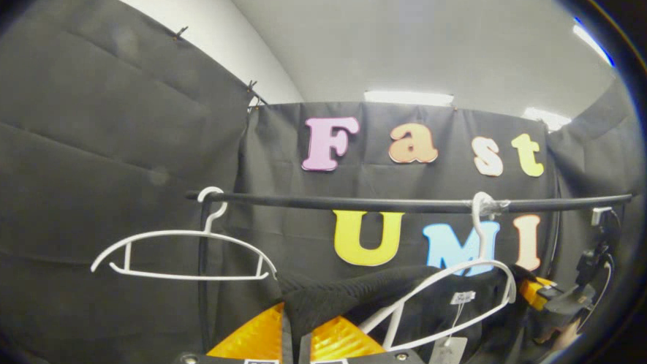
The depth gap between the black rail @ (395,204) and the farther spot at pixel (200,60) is 64 cm.
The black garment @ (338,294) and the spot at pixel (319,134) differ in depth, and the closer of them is the black garment @ (338,294).
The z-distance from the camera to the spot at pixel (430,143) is 108 cm.
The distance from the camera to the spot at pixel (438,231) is 91 cm.
